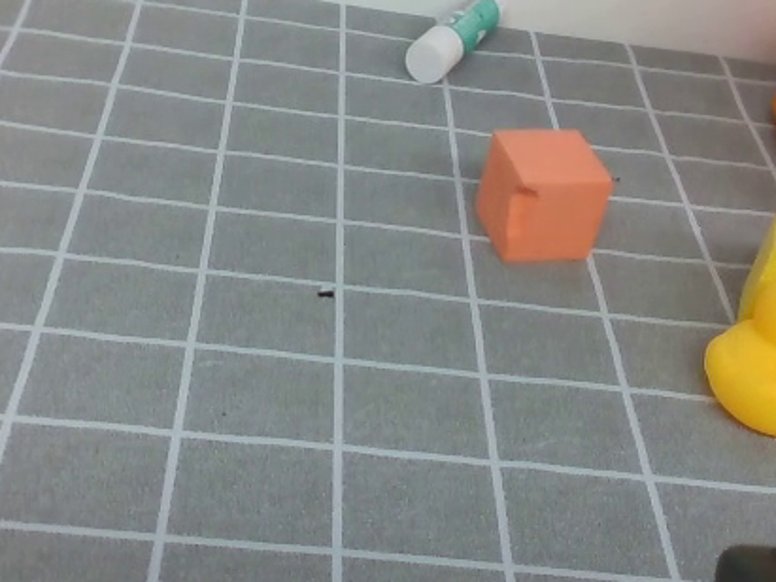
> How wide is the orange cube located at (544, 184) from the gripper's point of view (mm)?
52
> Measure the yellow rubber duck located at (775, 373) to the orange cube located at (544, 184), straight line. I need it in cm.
10.6
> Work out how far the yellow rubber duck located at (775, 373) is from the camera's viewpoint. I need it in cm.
38.0
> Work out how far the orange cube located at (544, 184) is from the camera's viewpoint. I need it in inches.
16.6
